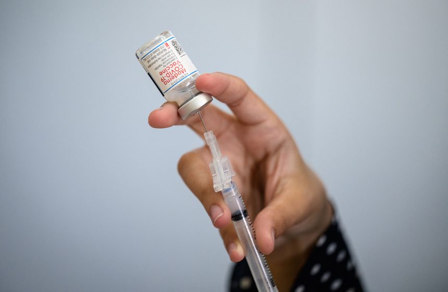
> Let's figure out how wide the vaccine vial seen at column 173, row 73 is. Measure in centimetres. Roughly is fine. Spell it out.
Two centimetres
> In this picture, how far from the camera is the clear plastic syringe seen at column 238, row 215 in centimetres? Roughly is fine. Spell it out.
Twenty-seven centimetres
> How long would the vaccine vial seen at column 173, row 73 be if I held it up to a ruler in centimetres? Roughly is fine. Spell it out.
Four centimetres
> The length of the vial cap seen at column 194, row 105 is what in centimetres? Roughly is fine. Spell it out.
Two centimetres
> depth of the vial cap seen at column 194, row 105
Measure in centimetres. Roughly is fine. Spell it out.
Twenty-six centimetres
